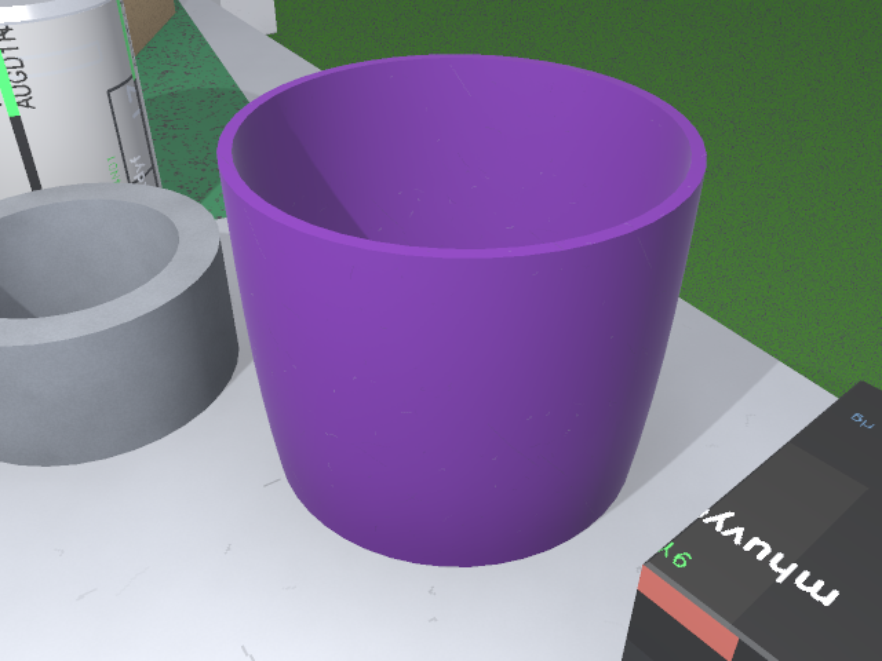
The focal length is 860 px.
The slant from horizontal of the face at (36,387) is 90°.
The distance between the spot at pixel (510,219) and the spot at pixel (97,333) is 14 cm.
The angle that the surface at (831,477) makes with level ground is 0°.
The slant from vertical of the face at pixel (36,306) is 0°.
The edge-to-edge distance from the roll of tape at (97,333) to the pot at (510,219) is 2 cm.
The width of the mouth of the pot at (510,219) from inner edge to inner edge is 12 cm.
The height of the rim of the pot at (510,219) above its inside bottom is 10 cm.
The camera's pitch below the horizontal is 36°.
